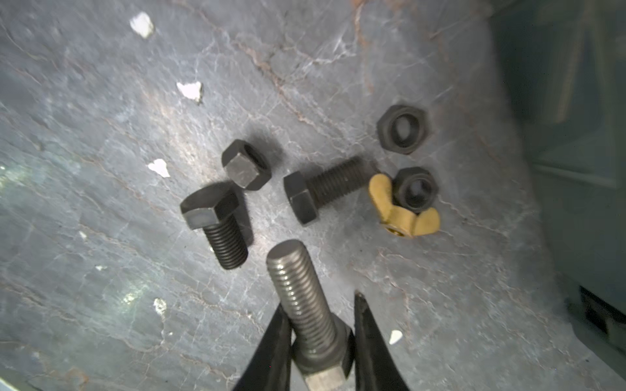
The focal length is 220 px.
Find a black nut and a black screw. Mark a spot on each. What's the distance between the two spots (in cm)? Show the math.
Black nut: pixel (244, 163), depth: about 9.5 cm
Black screw: pixel (309, 194), depth: about 9.9 cm
Gap across the image: about 3.1 cm
Depth gap = 9.9 - 9.5 = 0.4 cm
Straight-line distance = sqrt(gap across the image^2 + depth gap^2) = sqrt(3.1^2 + 0.4^2) = 3.1 cm
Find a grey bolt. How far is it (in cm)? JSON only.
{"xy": [322, 351], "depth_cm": 7.4}
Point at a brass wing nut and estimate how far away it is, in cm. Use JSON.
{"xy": [407, 224], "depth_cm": 11.3}
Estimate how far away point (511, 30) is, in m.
0.100
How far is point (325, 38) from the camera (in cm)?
10.2
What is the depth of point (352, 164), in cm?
10.7
